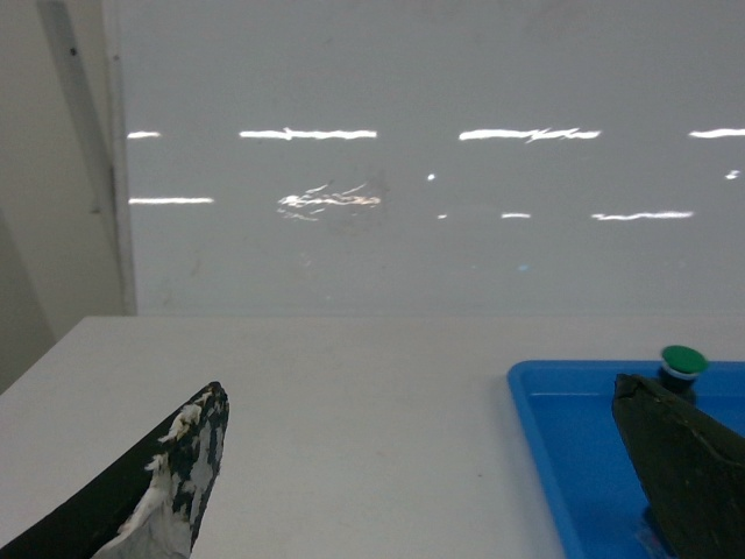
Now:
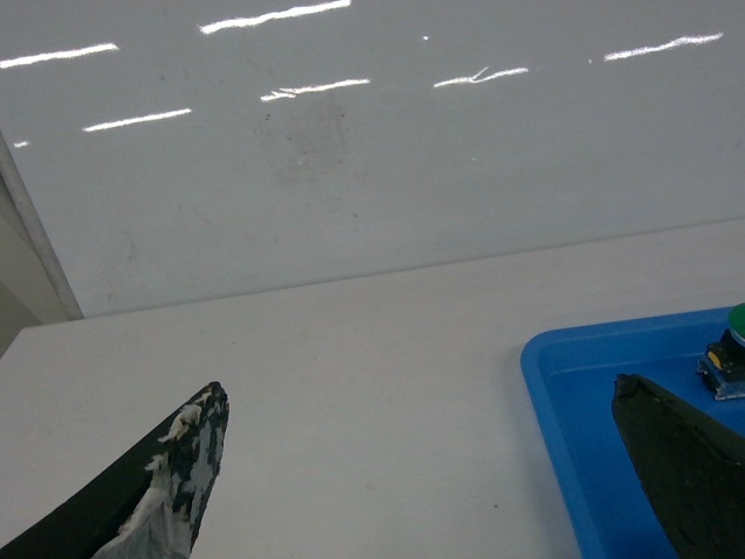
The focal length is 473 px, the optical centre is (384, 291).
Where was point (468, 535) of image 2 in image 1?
[457, 494]
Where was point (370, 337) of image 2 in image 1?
[385, 358]
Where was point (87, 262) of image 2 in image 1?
[157, 270]
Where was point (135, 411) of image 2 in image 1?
[183, 385]
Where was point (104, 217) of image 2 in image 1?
[183, 236]
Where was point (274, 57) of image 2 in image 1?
[345, 141]
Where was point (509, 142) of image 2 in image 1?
[509, 229]
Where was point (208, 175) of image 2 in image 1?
[275, 217]
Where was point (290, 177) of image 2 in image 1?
[338, 229]
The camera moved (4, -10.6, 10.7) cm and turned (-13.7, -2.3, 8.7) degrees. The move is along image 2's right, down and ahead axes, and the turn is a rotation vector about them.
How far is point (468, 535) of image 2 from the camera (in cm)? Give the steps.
Same point in image 1: (457, 494)
Lens distortion: small
Corrected for the turn = (457, 494) rotated by (13.7, 2.3, -8.7) degrees = (491, 358)
Disparity in y = 358 - 535 = -177 px
Pixels from centre = 358 - 291 = 67 px
Depth = (focal length * move down - pixels from centre * move ahead) / disparity = (473 * (-10.6) - 67 * 10.7) / (-177) = (-5013.8 - 716.9) / (-177) = -5730.7 / (-177) = 32.4 cm
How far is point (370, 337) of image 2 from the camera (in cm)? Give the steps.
Same point in image 1: (385, 358)
Lens distortion: small
Corrected for the turn = (385, 358) rotated by (13.7, 2.3, -8.7) degrees = (405, 242)
Disparity in y = 242 - 337 = -95 px
Pixels from centre = 242 - 291 = -49 px
Depth = (focal length * move down - pixels from centre * move ahead) / disparity = (473 * (-10.6) - (-49) * 10.7) / (-95) = (-5013.8 - (-524.3)) / (-95) = -4489.5 / (-95) = 47.3 cm
